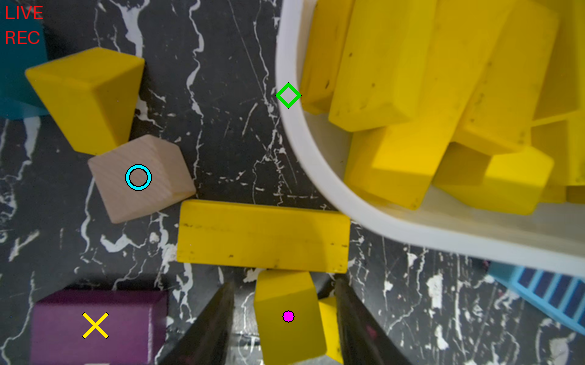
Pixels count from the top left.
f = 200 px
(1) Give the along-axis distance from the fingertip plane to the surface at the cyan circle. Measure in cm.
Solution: 1.7cm
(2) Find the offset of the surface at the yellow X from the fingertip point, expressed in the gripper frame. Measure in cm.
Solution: 9.4cm to the left, 1.9cm down, 0.3cm back
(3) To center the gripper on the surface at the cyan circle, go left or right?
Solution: left
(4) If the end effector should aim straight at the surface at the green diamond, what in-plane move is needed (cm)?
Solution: 0.1cm to the right, 8.1cm up
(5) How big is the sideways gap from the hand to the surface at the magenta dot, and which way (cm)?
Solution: 0.1cm to the right
